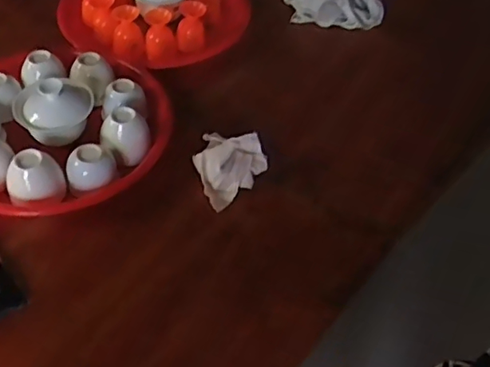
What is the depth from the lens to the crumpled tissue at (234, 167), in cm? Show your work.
Edge pixels: (216, 133), (216, 212)
True size across the view ≈ 8.4 cm
Size in the image = 212 − 133 = 79 px
Focal length ≈ 560 px
Depth = focal length × true size ÷ size in the image = 560 × 8.4 ÷ 79 = 59.5 cm
